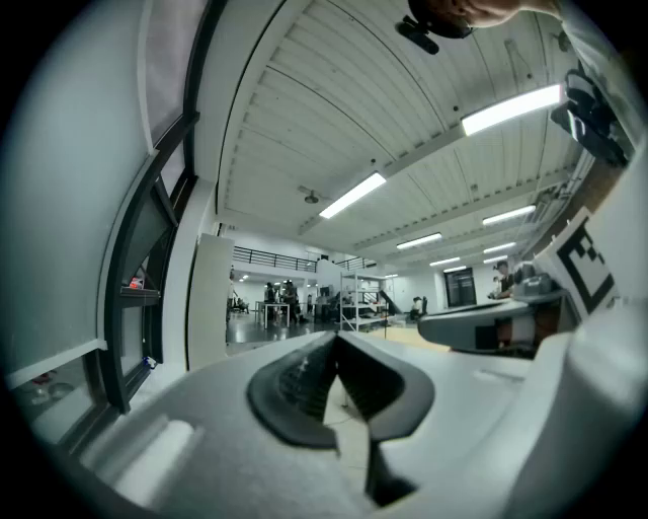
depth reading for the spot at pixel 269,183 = 2.13 meters
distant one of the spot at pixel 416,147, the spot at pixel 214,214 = the spot at pixel 214,214
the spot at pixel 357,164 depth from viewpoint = 1.79 meters
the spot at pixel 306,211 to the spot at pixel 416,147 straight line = 2.13 meters
